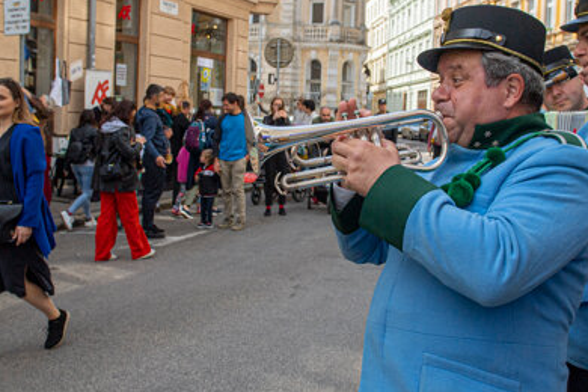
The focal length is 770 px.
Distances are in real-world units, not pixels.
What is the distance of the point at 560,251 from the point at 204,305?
550 cm

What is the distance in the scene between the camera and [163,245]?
33.6ft

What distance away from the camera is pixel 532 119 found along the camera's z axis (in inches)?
73.1

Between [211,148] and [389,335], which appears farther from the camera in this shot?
[211,148]

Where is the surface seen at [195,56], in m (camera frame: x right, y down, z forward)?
(-2.52, -3.55, 19.68)

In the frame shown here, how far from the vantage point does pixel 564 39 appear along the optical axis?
40.2 meters

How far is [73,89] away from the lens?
592 inches

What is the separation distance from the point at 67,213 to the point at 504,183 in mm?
10262

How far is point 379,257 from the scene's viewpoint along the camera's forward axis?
2.18 metres

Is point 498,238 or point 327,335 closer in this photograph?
point 498,238

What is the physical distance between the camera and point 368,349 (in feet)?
6.29

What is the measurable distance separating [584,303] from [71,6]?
14144 millimetres

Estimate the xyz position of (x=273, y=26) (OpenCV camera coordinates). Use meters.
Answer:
(-1.39, -11.52, 52.65)

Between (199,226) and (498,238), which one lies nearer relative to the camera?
(498,238)

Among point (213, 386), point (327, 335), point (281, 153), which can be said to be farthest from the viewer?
point (327, 335)

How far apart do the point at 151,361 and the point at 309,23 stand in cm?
4983

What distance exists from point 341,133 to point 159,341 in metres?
3.95

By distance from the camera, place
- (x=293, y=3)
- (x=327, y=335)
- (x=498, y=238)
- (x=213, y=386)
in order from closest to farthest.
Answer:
(x=498, y=238)
(x=213, y=386)
(x=327, y=335)
(x=293, y=3)

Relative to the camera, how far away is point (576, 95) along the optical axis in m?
4.34

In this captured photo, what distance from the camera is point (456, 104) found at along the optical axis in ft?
6.37

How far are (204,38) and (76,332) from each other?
1509 centimetres

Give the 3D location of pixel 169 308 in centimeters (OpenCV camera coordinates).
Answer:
(-109, 99, 678)

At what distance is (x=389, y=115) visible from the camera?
2020 millimetres
